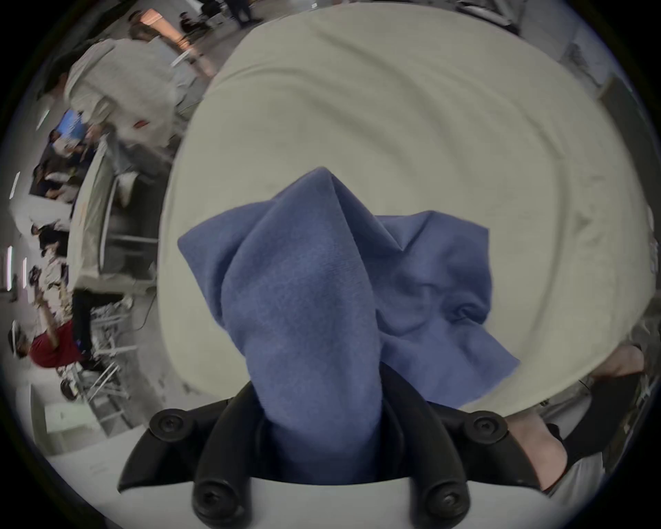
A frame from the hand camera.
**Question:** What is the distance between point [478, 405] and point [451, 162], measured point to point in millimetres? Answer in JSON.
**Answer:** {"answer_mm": 274}

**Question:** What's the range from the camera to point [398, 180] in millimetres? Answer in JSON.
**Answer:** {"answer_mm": 179}

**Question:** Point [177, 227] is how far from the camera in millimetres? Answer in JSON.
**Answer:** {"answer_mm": 249}

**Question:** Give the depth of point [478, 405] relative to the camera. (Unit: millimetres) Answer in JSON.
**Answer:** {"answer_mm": 141}

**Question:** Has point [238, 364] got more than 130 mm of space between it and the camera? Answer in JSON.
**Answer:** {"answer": true}

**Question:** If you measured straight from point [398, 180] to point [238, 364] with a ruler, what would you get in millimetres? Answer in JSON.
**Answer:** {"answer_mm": 285}

